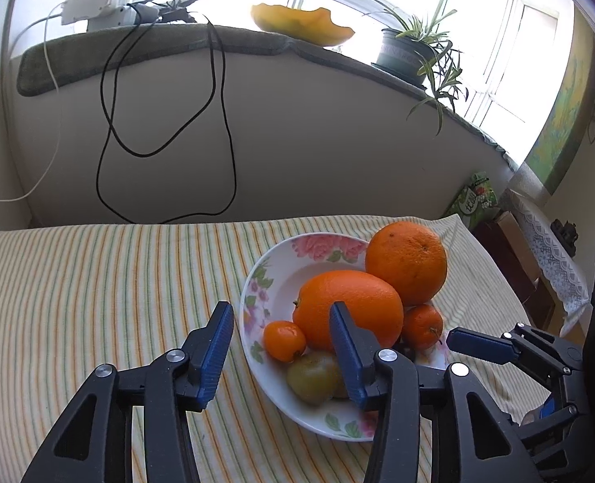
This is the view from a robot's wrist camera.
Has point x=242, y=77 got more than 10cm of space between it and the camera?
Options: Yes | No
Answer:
Yes
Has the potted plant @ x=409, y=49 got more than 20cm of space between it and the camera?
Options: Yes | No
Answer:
Yes
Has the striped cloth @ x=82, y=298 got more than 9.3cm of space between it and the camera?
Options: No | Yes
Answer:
Yes
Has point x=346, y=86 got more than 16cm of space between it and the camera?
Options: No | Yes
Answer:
Yes
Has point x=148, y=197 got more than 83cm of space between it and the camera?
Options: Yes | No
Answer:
No
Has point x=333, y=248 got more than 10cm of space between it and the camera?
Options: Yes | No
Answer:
Yes
